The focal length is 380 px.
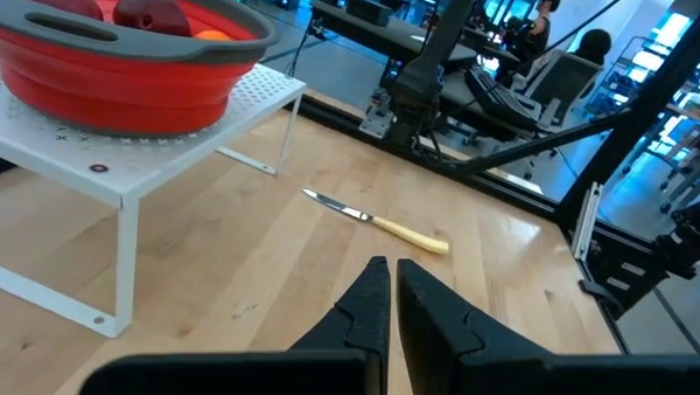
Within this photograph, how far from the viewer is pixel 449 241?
557 millimetres

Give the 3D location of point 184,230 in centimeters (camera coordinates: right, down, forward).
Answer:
(-17.3, 3.5, 39.6)

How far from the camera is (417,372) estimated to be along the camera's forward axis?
81 mm

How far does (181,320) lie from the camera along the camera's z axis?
12.20 inches

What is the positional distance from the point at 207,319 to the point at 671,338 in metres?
2.848

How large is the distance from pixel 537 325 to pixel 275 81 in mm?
439

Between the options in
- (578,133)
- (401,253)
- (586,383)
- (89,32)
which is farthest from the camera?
(578,133)

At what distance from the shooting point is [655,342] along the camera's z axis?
2074mm

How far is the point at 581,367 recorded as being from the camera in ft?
0.112

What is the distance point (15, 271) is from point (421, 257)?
41.2 centimetres

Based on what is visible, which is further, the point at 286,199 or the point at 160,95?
the point at 286,199

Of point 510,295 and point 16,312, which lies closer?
point 16,312

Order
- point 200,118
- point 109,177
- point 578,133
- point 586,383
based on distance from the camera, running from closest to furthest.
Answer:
1. point 586,383
2. point 109,177
3. point 200,118
4. point 578,133

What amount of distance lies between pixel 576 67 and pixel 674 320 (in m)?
2.023

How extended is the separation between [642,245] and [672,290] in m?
2.717

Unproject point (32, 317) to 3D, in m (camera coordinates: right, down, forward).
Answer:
(-0.231, 0.087, 0.273)

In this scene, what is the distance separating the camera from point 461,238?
57.2 cm

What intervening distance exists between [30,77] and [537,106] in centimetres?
154.1

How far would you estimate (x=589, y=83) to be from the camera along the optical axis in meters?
3.133

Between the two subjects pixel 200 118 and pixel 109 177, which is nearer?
pixel 109 177

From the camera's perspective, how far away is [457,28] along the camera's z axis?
0.663 m

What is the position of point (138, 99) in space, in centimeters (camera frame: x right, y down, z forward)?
(-12.5, -5.7, 22.4)

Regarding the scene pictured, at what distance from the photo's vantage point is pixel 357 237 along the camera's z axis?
48.7 cm
